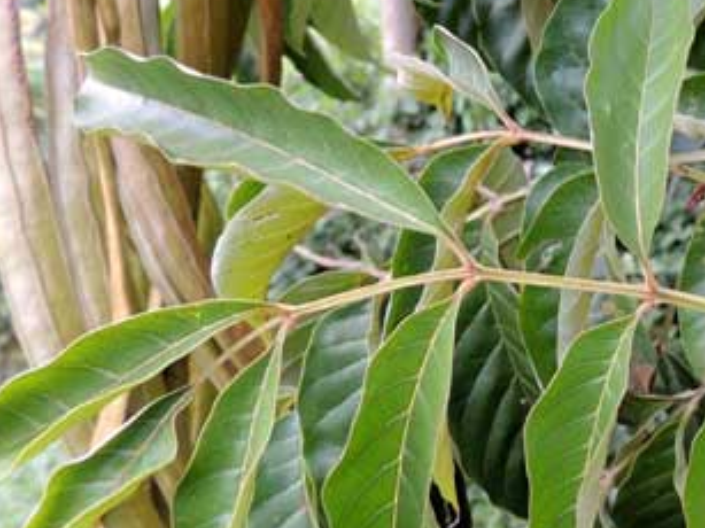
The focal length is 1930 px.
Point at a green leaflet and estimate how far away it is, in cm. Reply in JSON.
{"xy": [249, 136], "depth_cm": 50.3}
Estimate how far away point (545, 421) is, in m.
0.498
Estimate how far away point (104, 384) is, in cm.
50.3
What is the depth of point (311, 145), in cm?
50.1
